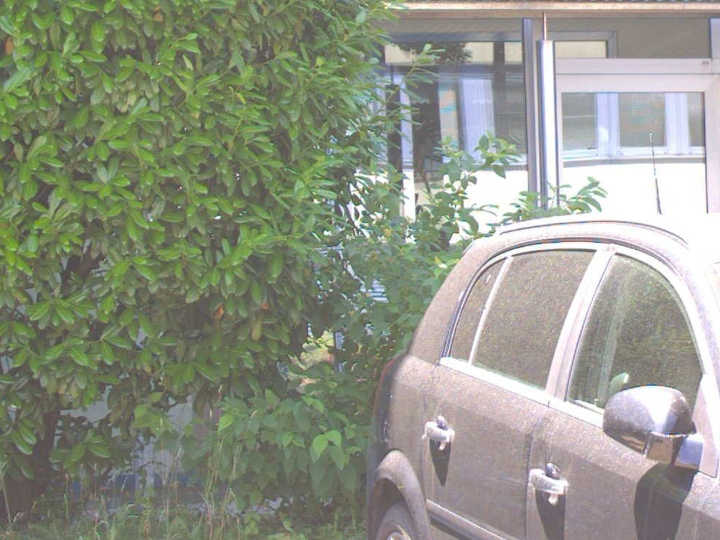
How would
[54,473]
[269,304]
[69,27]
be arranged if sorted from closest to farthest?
[69,27] < [269,304] < [54,473]

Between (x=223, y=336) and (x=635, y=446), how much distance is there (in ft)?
17.1

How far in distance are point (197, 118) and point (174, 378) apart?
1.17 meters

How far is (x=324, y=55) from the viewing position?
10.5 m

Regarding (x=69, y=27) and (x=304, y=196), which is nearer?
(x=69, y=27)

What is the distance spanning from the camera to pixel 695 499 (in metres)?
5.12

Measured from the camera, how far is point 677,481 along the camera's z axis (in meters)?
5.16

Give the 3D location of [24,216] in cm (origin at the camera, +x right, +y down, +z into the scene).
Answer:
(-131, -21, 967)

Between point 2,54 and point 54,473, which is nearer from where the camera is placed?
point 2,54

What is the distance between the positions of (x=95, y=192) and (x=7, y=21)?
29.6 inches

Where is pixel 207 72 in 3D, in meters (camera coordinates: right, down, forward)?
(-0.62, -0.79, 9.99)

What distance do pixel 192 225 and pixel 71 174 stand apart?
56cm

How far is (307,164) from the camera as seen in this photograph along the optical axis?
10.5m

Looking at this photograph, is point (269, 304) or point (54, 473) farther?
point (54, 473)

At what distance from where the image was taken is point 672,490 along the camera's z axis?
523 cm

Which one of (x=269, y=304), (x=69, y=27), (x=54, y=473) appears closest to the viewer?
(x=69, y=27)

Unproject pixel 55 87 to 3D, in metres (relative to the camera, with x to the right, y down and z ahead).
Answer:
(-1.17, -0.70, 9.52)

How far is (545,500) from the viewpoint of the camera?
5.89 m

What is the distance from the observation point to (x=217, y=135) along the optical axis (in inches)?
390

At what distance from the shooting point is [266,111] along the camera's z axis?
396 inches

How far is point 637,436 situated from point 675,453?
12 centimetres

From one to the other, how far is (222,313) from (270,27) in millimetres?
1294

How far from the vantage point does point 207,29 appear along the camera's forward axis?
9826 millimetres
